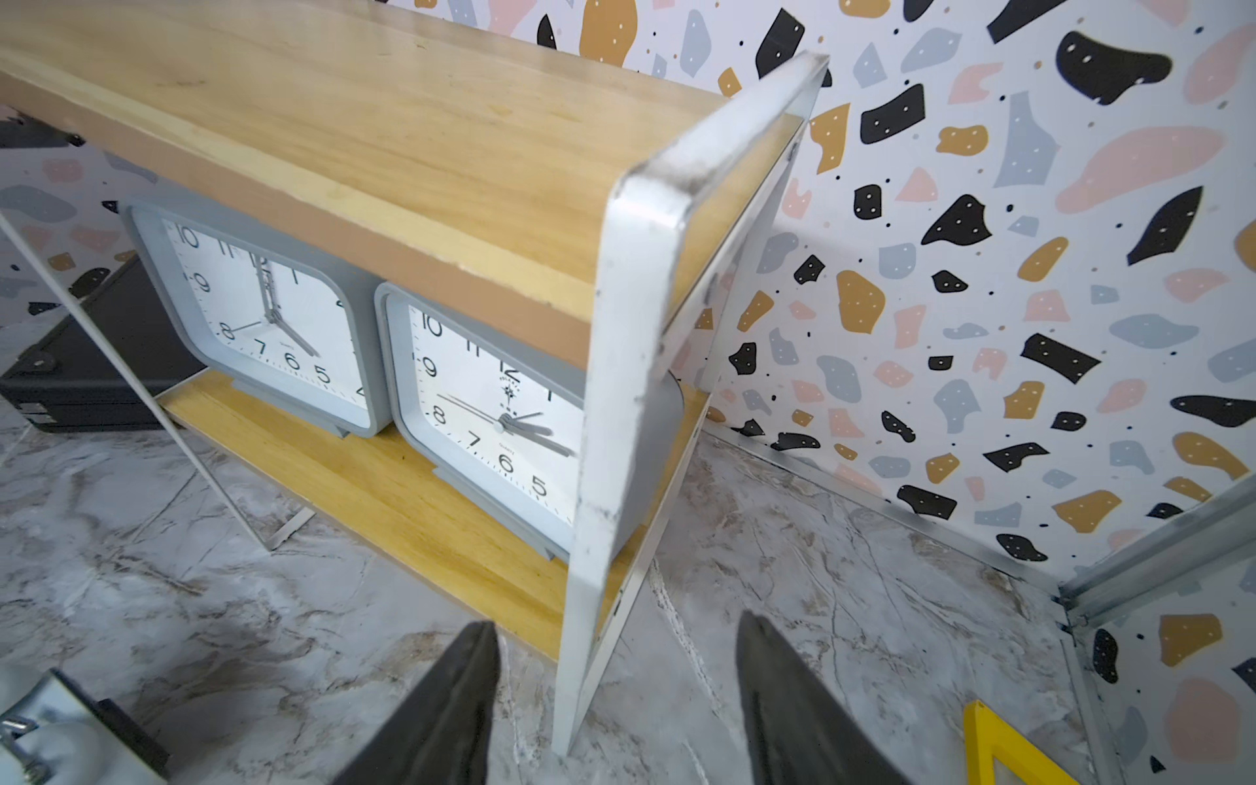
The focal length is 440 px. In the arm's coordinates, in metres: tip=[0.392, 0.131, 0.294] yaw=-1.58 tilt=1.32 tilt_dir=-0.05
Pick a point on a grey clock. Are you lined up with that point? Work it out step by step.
Grey clock: pixel (272, 306)
Going straight down, the gripper lands: below the image
Gap right in the image ≈ -0.185 m
Gap up in the image ≈ 0.167 m
Image right, in the arm's axes = (cos(yaw), sin(yaw)) = (cos(-1.58), sin(-1.58)) = (-0.009, -1.000)
Image up, in the arm's axes = (-sin(yaw), cos(yaw)) = (1.000, -0.009)
Move = gap right · image right + gap up · image up = -0.185 · (-0.009, -1.000) + 0.167 · (1.000, -0.009) = (0.169, 0.183) m
Target = tip + move = (0.392, 0.131) + (0.169, 0.183) = (0.561, 0.314) m
Distance to move = √(0.169² + 0.183²) = 0.249 m
Lined up (within 0.02 m)? 0.249 ≥ 0.02, so no
